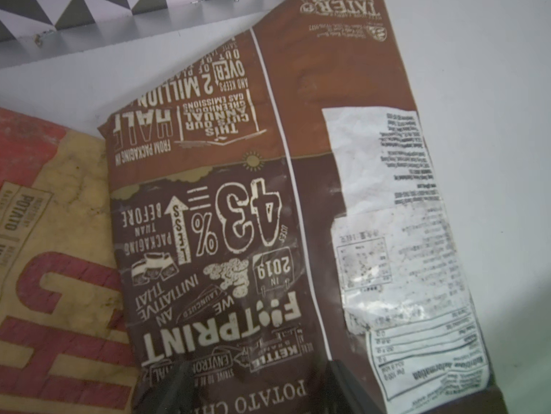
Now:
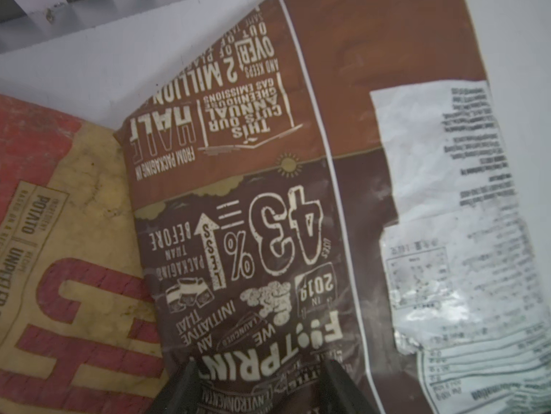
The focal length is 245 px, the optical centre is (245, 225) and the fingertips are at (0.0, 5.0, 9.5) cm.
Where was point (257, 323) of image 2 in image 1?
[217, 294]
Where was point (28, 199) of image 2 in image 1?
[12, 198]
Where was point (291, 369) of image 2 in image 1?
[253, 346]
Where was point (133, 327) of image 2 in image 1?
[113, 318]
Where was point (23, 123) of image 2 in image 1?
[8, 130]
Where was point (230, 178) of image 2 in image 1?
[201, 168]
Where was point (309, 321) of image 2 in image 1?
[268, 300]
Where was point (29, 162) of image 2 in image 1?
[14, 165]
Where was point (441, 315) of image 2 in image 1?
[383, 297]
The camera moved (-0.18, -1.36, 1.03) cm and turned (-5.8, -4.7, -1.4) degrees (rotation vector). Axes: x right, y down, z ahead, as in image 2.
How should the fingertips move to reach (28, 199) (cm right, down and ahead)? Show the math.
In image 1: (12, 198)
Lens distortion: small
Corrected for the turn = (12, 198) rotated by (5.8, 4.7, 1.4) degrees = (45, 170)
Parallax in y = 170 - 199 = -29 px
Pixels from centre = 170 - 225 = -55 px
Depth = (focal length * move down - pixels from centre * move ahead) / parallax = (245 * (-1.36) - (-55) * 1.03) / (-29) = (-333.2 - (-56.65)) / (-29) = -276.55 / (-29) = 9.5 cm
Right of the camera = (x - centre x) * depth / focal length = (28 - 245) * 9.5 / 245 = -8.4 cm
Down from the camera = (y - centre y) * depth / focal length = (199 - 225) * 9.5 / 245 = -1.0 cm
Offset = (right, down, depth) - fingertips = (-8.4, -1.0, 9.5) - (0.0, 5.0, 9.5) = (-8.4, -6.0, 0.0) cm
If I closed now, would that point be between the fingertips? no
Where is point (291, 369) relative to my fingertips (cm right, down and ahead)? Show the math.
In image 1: (253, 346)
Lens distortion: small
Corrected for the turn = (253, 346) rotated by (5.8, 4.7, 1.4) degrees = (270, 317)
Parallax in y = 317 - 369 = -52 px
Pixels from centre = 317 - 225 = 92 px
Depth = (focal length * move down - pixels from centre * move ahead) / parallax = (245 * (-1.36) - 92 * 1.03) / (-52) = (-333.2 - 94.76) / (-52) = -427.96 / (-52) = 8.2 cm
Right of the camera: about 1.5 cm
Down from the camera: about 4.5 cm
Offset = (right, down, depth) - fingertips = (1.5, 4.5, 8.2) - (0.0, 5.0, 9.5) = (1.5, -0.5, -1.3) cm
If I closed now, would that point be between the fingertips? maybe
